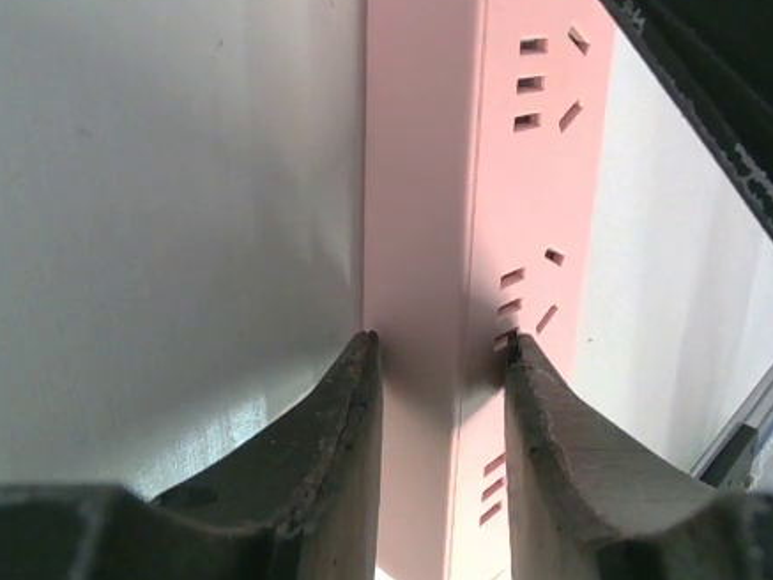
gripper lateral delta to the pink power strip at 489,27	0.7 cm right
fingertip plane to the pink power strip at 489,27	2.1 cm
